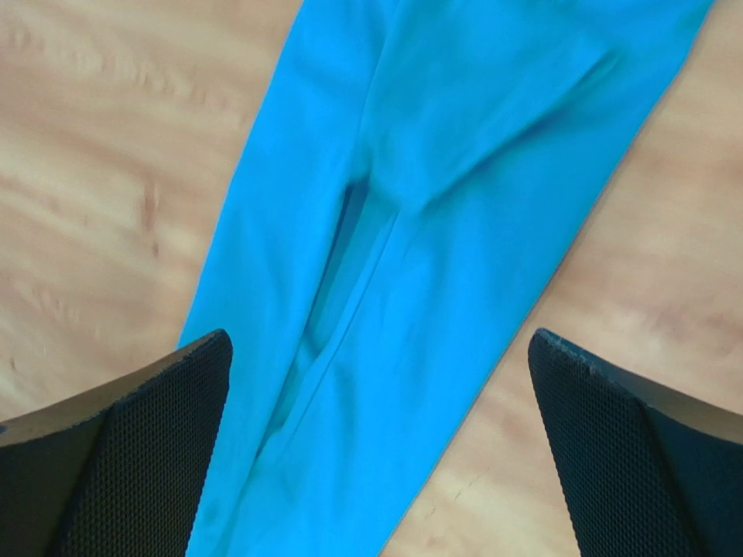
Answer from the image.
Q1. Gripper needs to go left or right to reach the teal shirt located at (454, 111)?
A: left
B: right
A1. B

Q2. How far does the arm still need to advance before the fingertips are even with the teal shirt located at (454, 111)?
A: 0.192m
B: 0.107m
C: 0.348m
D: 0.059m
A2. A

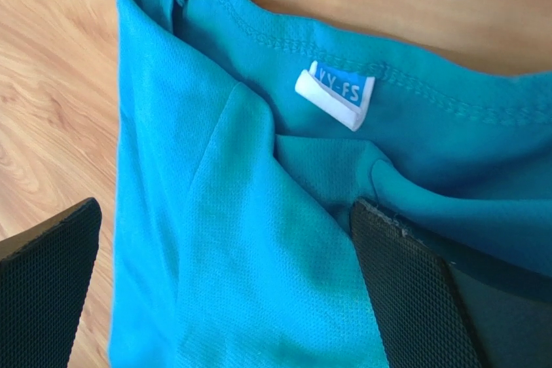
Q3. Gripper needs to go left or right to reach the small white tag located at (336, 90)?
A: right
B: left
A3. A

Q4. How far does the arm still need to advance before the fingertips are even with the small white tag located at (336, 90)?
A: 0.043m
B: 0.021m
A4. B

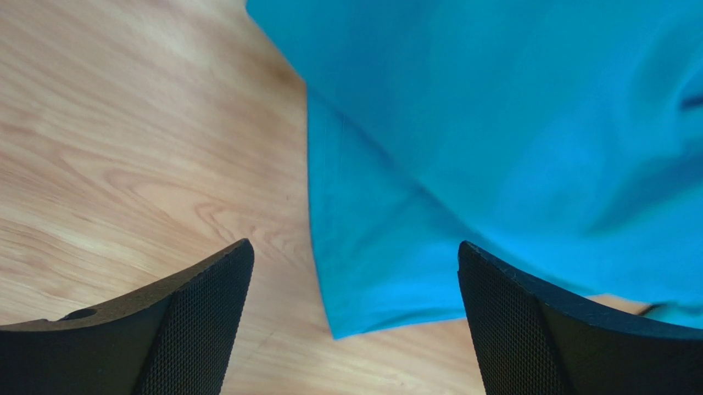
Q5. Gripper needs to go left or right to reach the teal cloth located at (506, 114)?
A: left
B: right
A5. B

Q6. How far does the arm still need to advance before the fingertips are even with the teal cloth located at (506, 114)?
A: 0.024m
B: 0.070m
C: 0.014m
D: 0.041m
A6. B

